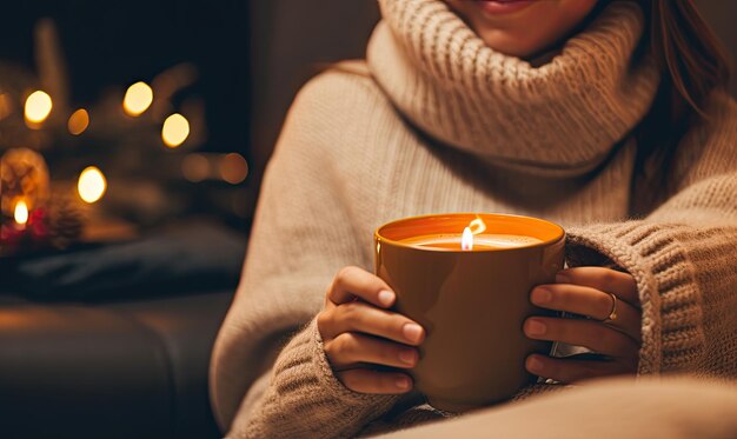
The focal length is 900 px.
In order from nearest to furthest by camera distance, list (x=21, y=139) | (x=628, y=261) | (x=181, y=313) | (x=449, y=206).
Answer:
(x=628, y=261)
(x=449, y=206)
(x=181, y=313)
(x=21, y=139)

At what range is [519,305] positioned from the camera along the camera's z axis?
1.83ft

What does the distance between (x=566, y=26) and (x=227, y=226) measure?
1.77 meters

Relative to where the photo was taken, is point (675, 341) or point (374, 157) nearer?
point (675, 341)

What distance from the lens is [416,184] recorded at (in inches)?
38.7

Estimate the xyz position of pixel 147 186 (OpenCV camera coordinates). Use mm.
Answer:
(-556, -83, 2270)

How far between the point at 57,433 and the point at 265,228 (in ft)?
1.26

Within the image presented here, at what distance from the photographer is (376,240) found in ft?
1.94

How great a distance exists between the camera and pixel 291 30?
8.00 feet

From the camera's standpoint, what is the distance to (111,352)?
3.92 feet

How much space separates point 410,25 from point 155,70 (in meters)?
1.94

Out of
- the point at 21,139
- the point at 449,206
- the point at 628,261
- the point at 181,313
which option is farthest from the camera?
the point at 21,139

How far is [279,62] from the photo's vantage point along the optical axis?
253 centimetres

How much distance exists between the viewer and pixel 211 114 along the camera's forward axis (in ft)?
9.16

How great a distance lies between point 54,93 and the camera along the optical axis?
7.35 feet

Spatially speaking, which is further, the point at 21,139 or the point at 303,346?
the point at 21,139

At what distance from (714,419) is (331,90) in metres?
0.75

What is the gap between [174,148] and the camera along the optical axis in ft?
7.75

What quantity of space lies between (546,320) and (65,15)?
2386 mm

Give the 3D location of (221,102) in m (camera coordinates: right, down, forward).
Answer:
(-0.45, -0.36, 2.78)

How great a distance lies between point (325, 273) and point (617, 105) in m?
0.35

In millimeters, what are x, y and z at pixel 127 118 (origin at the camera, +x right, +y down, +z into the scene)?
(-609, -256, 2277)

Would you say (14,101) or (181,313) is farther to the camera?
(14,101)
